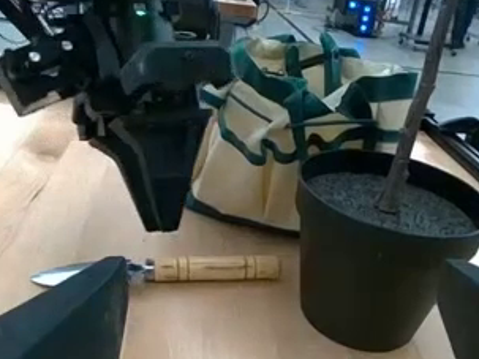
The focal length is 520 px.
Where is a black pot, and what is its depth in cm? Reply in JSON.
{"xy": [386, 255], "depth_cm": 27.8}
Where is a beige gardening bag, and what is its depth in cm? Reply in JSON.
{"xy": [275, 102], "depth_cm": 37.5}
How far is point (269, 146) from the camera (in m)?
0.369
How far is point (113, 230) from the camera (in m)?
0.409
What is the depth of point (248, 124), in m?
0.384
